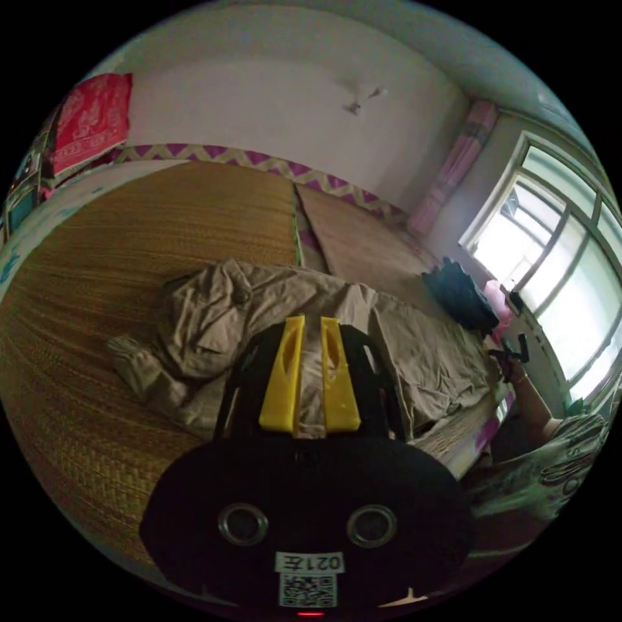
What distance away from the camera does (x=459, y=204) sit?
1.786 metres

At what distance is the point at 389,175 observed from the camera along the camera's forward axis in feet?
6.522

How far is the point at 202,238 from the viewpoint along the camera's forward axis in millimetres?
473

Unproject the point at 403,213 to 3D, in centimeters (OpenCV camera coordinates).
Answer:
(143.7, -166.9, 249.0)

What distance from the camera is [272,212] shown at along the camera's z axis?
80.2 centimetres

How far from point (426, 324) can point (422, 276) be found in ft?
1.985

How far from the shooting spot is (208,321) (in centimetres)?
31.2

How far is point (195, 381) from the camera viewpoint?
0.255 m

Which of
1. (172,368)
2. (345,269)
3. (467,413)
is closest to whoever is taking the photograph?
(172,368)

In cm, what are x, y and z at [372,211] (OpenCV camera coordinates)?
(85.7, -156.5, 239.3)

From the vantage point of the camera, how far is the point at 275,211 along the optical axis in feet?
2.703

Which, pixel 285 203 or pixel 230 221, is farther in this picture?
pixel 285 203

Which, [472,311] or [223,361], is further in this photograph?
[472,311]

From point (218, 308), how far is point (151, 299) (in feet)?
0.515

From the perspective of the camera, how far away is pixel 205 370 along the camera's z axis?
10.43 inches

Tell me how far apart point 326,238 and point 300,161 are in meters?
1.642

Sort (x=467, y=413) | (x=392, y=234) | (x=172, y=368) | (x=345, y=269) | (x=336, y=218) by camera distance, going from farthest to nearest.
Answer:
(x=392, y=234), (x=336, y=218), (x=345, y=269), (x=467, y=413), (x=172, y=368)

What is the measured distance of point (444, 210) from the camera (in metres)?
2.002

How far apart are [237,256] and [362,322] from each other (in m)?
0.415

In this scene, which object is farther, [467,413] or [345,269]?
[345,269]

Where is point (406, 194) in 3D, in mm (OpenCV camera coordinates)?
(1402, -1870, 2239)

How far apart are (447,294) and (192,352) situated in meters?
1.198

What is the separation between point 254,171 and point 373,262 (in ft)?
5.227
